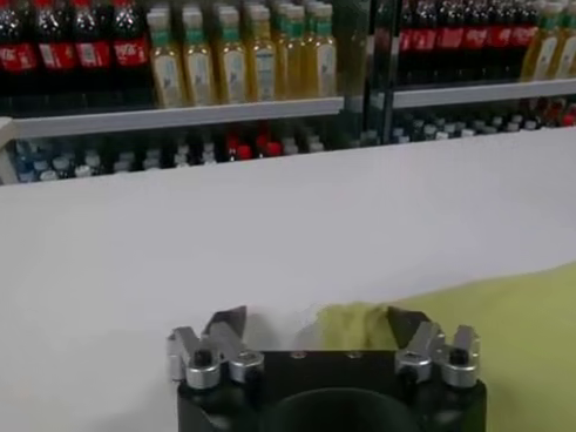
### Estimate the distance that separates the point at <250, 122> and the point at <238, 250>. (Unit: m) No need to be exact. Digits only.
0.82

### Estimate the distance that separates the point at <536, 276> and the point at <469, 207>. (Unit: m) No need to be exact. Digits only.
0.10

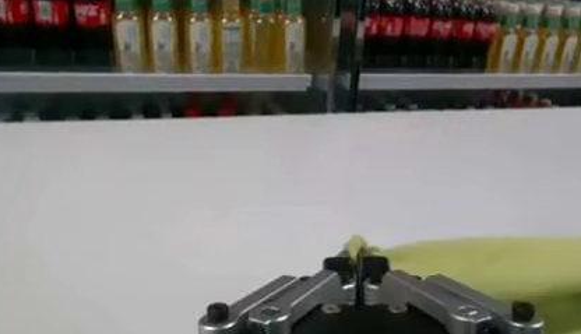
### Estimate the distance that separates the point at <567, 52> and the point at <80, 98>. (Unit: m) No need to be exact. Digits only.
1.35

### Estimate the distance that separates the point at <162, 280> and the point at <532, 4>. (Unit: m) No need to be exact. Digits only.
1.32

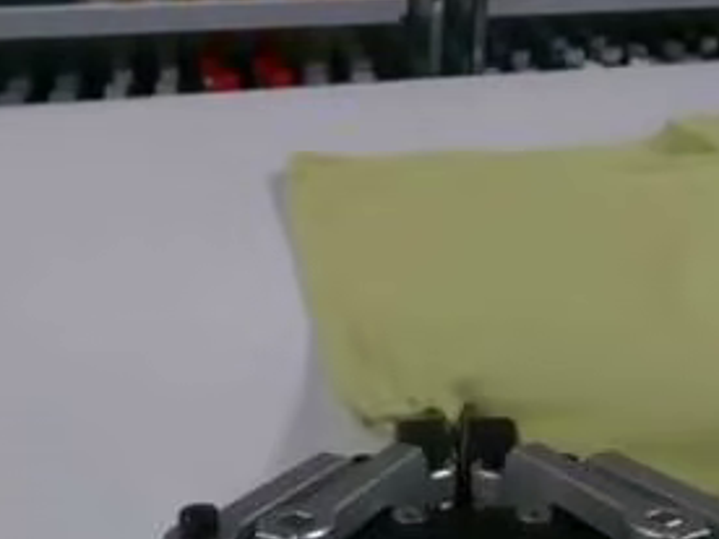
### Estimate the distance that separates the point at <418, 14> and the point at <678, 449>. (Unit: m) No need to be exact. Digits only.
0.89

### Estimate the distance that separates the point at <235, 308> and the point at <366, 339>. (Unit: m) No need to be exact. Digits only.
0.07

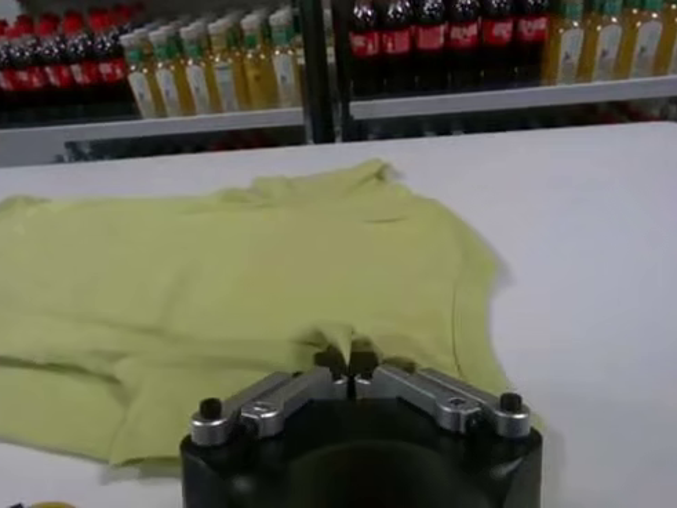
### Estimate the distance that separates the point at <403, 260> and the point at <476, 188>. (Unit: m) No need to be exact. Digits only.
0.15

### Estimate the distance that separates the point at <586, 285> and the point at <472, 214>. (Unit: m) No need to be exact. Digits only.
0.12

